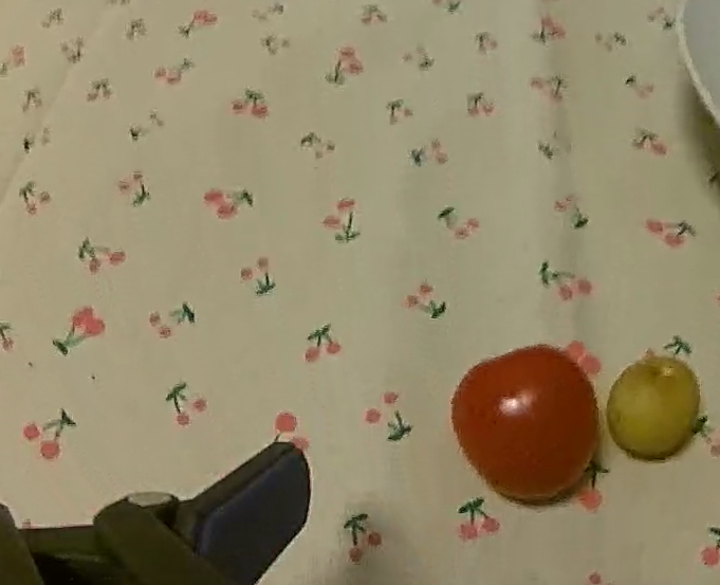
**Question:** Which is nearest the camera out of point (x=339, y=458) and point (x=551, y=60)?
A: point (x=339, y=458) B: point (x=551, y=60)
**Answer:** A

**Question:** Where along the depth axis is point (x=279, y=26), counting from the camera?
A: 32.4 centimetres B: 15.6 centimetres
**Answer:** A

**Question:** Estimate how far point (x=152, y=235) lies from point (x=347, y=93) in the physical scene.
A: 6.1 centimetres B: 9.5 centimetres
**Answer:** B

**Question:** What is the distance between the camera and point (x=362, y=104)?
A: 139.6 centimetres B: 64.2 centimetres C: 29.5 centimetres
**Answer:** C

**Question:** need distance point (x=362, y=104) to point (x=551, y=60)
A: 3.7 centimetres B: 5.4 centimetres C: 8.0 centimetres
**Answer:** C

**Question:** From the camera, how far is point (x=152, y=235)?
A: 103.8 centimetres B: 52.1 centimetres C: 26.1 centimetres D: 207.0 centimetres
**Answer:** C

